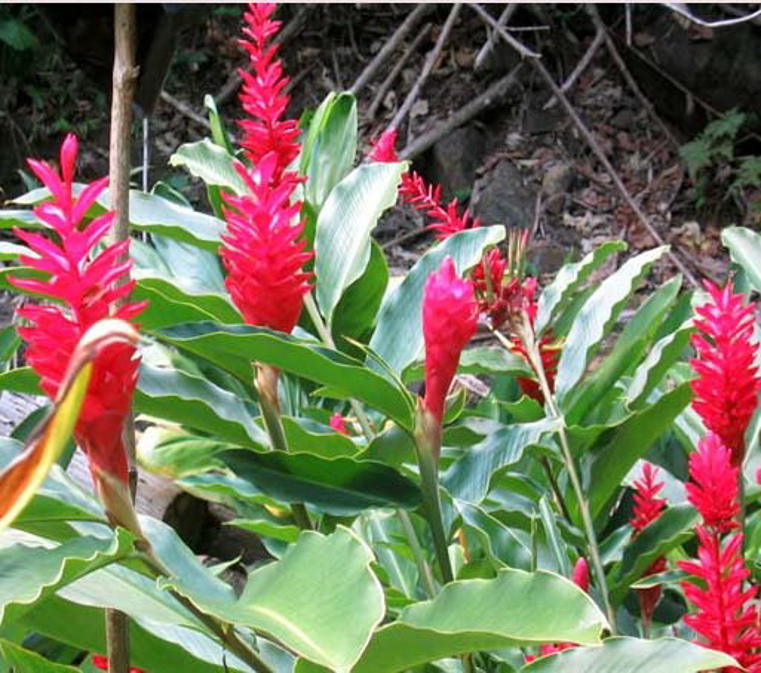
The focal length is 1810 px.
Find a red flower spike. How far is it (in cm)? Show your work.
Position in the image: (79, 310)
Endpoints: (64, 141), (106, 473)
Size in pixels = √((106 − 64)² + (473 − 141)²) = 335 px
Actual size ≈ 22.7 cm
Distance from the camera = focal length × actual size / size in pixels = 1810 × 22.7 / 335 = 122.6 cm
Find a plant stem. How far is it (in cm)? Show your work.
Position in the image: (570, 461)
Endpoints: (522, 316), (614, 633)
Size in pixels = √((614 − 522)² + (633 − 316)²) = 330 px
Actual size ≈ 31.6 cm
Distance from the camera = focal length × actual size / size in pixels = 1810 × 31.6 / 330 = 173.3 cm
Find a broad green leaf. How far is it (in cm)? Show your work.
Position in the image: (292, 362)
Endpoints: (159, 332), (411, 403)
Size in pixels = √((411 − 159)² + (403 − 332)²) = 262 px
Actual size ≈ 20.4 cm
Distance from the camera = focal length × actual size / size in pixels = 1810 × 20.4 / 262 = 140.9 cm
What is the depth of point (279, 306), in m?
1.400
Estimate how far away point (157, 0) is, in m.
1.489
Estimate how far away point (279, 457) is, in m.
1.441
